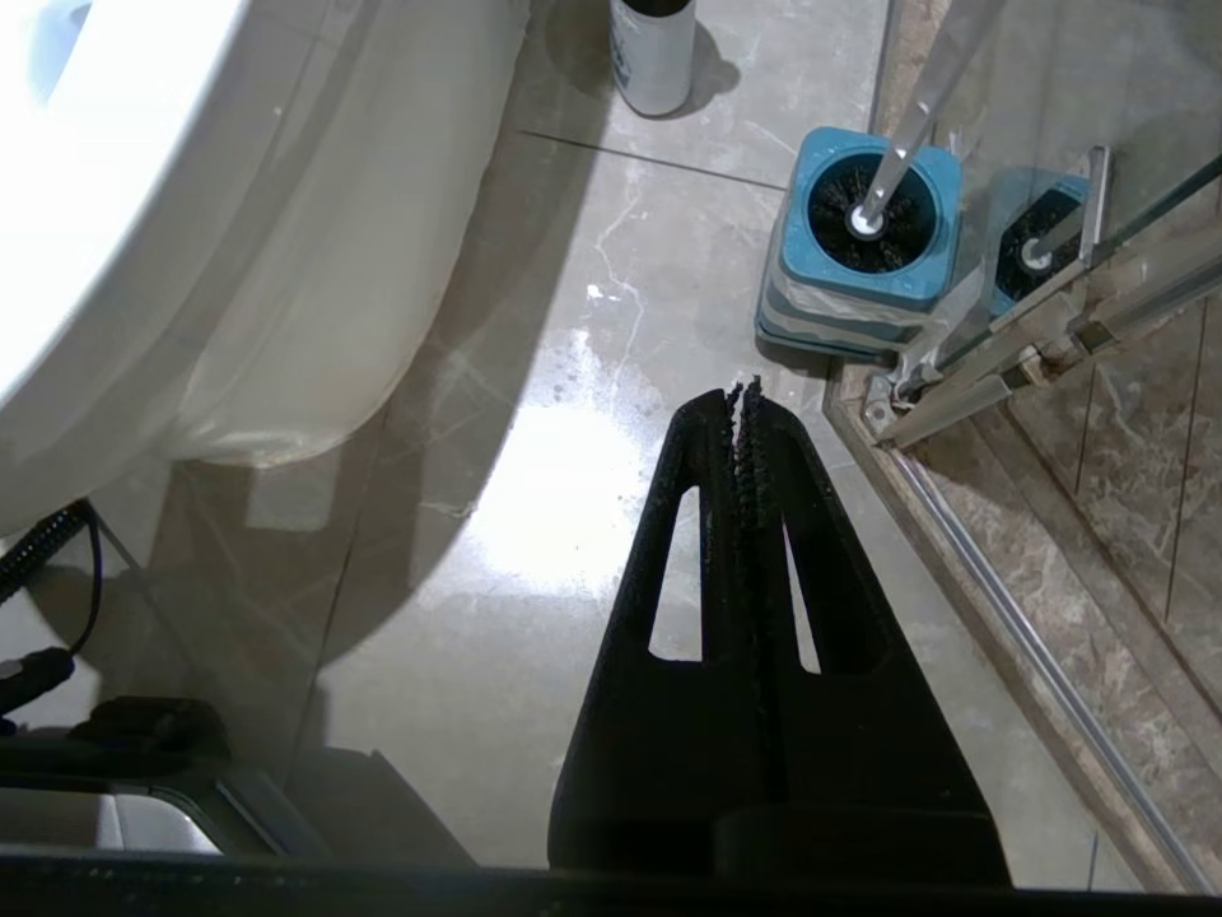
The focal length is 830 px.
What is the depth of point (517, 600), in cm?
59.9
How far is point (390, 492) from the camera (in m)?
0.607
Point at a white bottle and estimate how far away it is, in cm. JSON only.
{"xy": [652, 52], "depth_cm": 56.9}
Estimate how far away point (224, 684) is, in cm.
58.6
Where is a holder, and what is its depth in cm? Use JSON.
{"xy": [863, 242], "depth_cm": 48.9}
